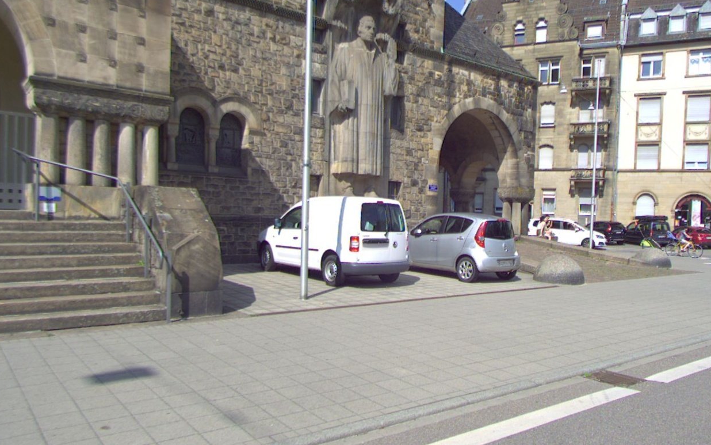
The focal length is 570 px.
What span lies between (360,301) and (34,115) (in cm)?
637

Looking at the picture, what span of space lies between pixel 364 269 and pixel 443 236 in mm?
3246

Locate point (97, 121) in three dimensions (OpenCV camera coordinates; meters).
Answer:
(-4.39, -1.66, 10.11)

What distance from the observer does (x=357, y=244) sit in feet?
37.7

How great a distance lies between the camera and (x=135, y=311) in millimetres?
7861

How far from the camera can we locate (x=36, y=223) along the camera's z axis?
9.16 m

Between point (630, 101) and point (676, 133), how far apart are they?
14.3 ft

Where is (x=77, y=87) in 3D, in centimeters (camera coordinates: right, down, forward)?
(-453, -212, 972)

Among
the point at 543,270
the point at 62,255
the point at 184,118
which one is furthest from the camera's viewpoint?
the point at 184,118

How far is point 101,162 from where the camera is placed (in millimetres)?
10117

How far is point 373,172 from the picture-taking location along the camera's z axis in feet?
56.8

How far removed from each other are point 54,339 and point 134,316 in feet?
4.01

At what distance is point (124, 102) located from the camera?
10.2 meters

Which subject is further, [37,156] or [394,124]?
[394,124]

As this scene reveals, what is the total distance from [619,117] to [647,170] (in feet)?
15.4

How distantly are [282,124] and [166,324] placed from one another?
30.4ft

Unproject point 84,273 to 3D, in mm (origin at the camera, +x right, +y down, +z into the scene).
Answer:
(-3838, 694, 8384)

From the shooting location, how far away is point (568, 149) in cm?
4731

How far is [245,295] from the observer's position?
1018 centimetres

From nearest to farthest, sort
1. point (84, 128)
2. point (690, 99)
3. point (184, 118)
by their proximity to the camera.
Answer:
1. point (84, 128)
2. point (184, 118)
3. point (690, 99)

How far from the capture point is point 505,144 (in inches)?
884

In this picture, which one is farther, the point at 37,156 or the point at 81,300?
the point at 37,156

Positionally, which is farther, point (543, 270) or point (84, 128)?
point (543, 270)
